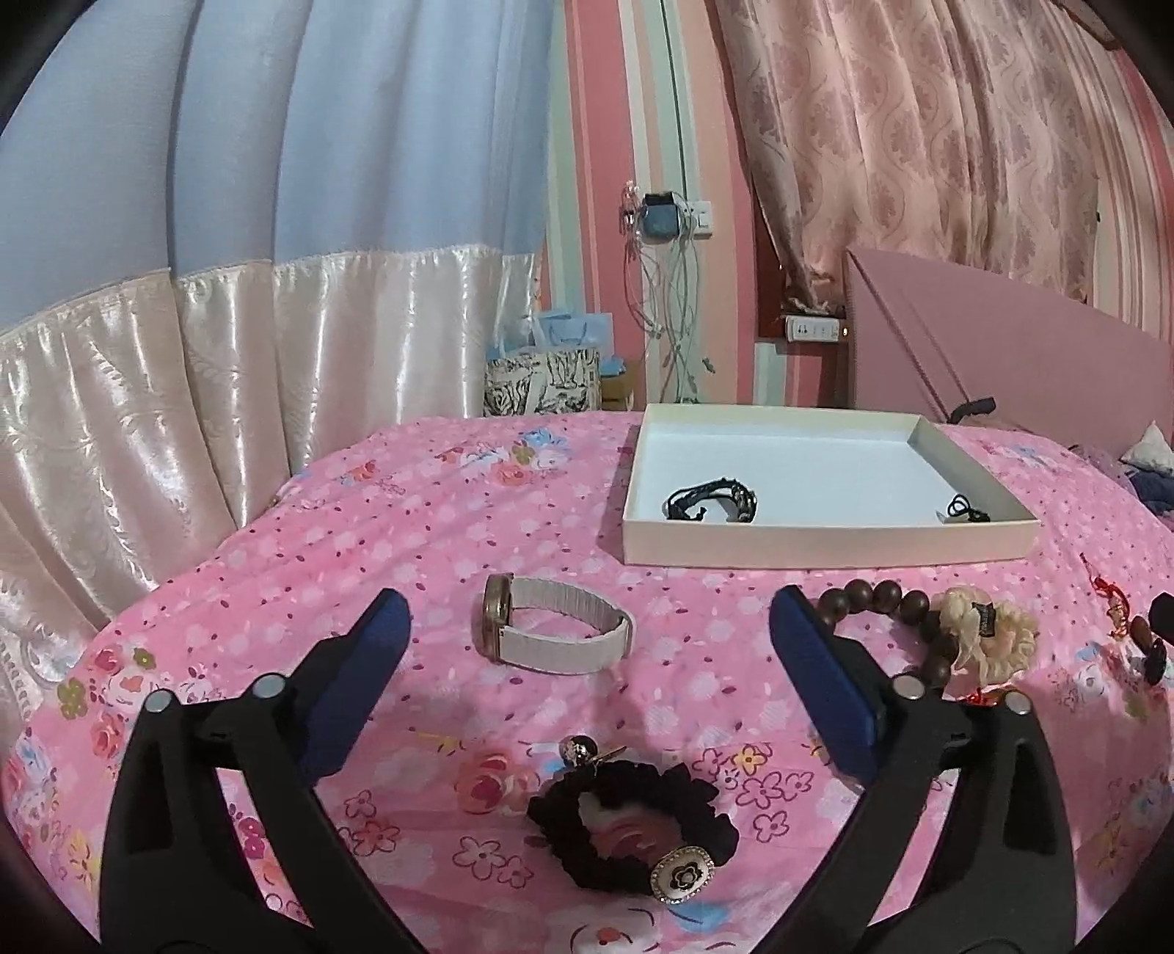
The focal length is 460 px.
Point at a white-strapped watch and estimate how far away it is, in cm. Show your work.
Location: (503, 643)
Edge pixels: (482, 617), (632, 638)
Size in pixels = √((632 − 482)² + (638 − 617)²) = 151 px
Real size ≈ 7.2 cm
Distance from the camera = focal length × real size / size in pixels = 460 × 7.2 / 151 = 21.9 cm
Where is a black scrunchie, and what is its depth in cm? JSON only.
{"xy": [682, 796], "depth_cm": 13.1}
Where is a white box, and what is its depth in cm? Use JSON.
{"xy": [853, 488], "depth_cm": 35.0}
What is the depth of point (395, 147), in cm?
45.3
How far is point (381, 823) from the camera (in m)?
0.122
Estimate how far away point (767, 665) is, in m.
0.195
